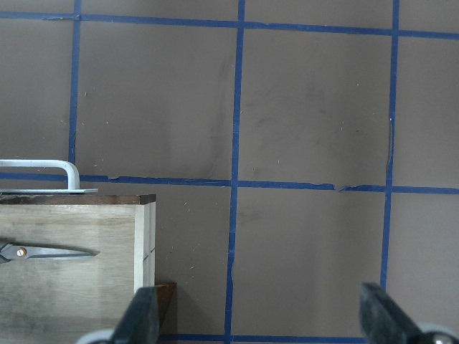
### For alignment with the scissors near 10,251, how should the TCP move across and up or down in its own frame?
Left by 260 millimeters and down by 51 millimeters

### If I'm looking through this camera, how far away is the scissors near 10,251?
370 millimeters

